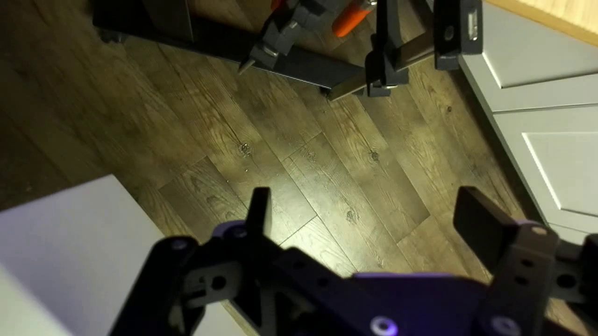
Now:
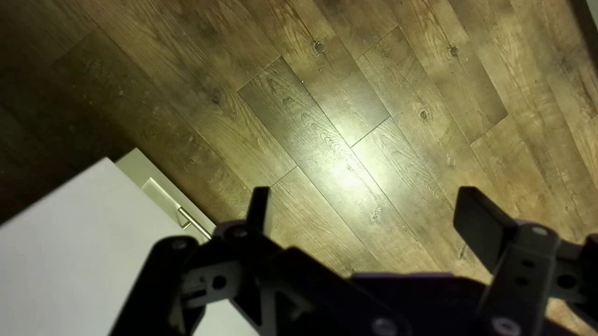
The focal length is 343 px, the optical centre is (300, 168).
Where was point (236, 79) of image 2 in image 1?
[158, 177]
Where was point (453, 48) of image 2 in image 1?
[374, 153]
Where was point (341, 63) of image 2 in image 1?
[267, 164]
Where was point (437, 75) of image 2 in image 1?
[361, 177]
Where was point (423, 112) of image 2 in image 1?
[349, 212]
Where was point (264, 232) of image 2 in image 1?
on the gripper
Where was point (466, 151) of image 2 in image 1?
[393, 250]
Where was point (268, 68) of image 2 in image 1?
[193, 167]
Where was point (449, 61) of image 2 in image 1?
[371, 165]
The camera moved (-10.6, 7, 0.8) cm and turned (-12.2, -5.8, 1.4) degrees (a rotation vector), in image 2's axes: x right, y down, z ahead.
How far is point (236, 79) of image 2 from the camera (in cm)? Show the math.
Match in image 1: (158, 177)
Lens distortion: small
With the camera's turn undone = (158, 177) rotated by (12.2, 5.8, -1.4) degrees = (195, 107)
Parallax in x = 195 - 236 = -41 px
Pixels from centre = 195 - 300 = -105 px
Depth = (focal length × move right - pixels from centre × move ahead) / parallax = (343 × (-10.6) - (-105) × 0.8) / (-41) = (-3635.8 - (-84)) / (-41) = -3551.8 / (-41) = 86.6 cm
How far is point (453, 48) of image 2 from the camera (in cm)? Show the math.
Match in image 1: (374, 153)
Lens distortion: small
With the camera's turn undone = (374, 153) rotated by (12.2, 5.8, -1.4) degrees = (413, 74)
Parallax in x = 413 - 453 = -40 px
Pixels from centre = 413 - 300 = 113 px
Depth = (focal length × move right - pixels from centre × move ahead) / parallax = (343 × (-10.6) - 113 × 0.8) / (-40) = (-3635.8 - 90.4) / (-40) = -3726.2 / (-40) = 93.2 cm
